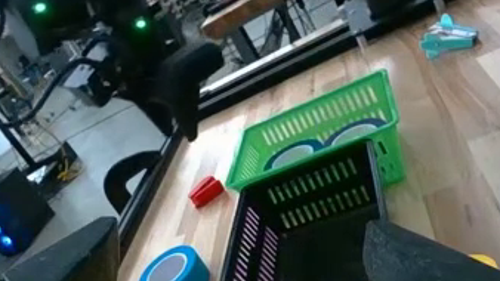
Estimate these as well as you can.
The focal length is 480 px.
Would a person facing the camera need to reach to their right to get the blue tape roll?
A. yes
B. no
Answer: A. yes
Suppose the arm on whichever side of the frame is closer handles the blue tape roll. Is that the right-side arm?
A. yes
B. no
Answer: B. no
